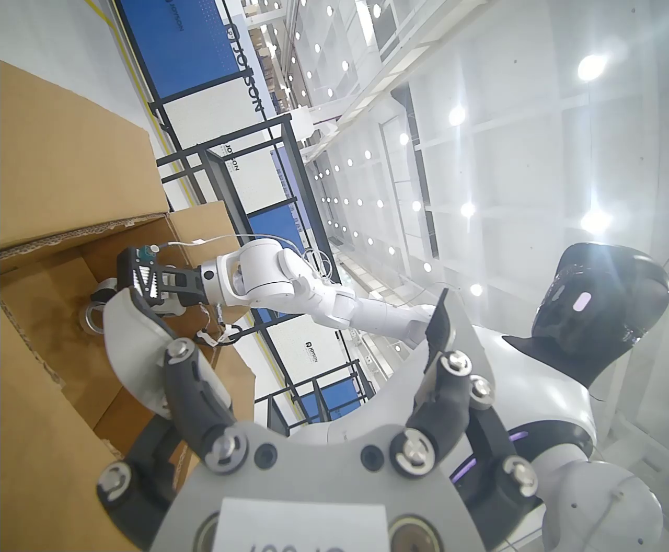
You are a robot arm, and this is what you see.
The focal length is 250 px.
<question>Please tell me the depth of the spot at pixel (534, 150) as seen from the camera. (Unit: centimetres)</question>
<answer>It's about 358.9 cm away.</answer>
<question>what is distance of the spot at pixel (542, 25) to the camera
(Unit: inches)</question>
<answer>It's 110.2 in away.</answer>
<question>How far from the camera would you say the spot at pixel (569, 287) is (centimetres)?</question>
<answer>Somewhere near 44.7 cm.</answer>
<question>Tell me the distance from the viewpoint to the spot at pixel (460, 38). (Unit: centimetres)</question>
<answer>Somewhere near 375.5 cm.</answer>
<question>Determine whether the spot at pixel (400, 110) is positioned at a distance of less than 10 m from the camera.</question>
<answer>yes</answer>
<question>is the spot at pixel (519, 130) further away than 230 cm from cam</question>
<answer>yes</answer>
